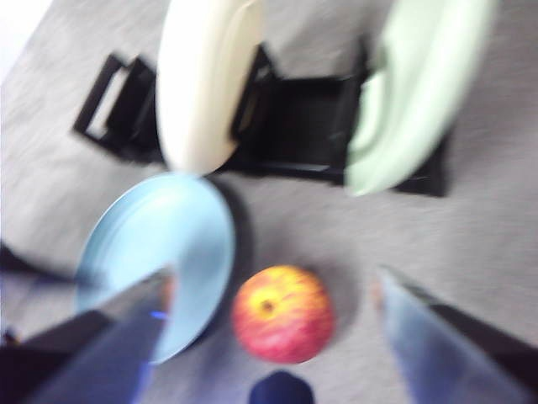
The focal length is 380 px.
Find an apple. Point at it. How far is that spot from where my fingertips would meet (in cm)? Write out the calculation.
Where the fingertips would meet: pixel (275, 274), depth ~ 13.4 cm
Apple: pixel (282, 317), depth ~ 26.5 cm
Ahead = object depth - fingertip depth = 26.5 - 13.4 = 13.1 cm
Right of the fingertips ~ 0.5 cm
Down from the fingertips ~ 5.6 cm
Distance = sqrt(ahead**2 + right**2 + down**2) = sqrt(13.1**2 + 0.5**2 + 5.6**2) = 14.3 cm
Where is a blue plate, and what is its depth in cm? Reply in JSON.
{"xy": [171, 220], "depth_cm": 42.4}
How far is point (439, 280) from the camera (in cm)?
28.8
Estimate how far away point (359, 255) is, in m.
0.321
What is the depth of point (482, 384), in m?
0.080
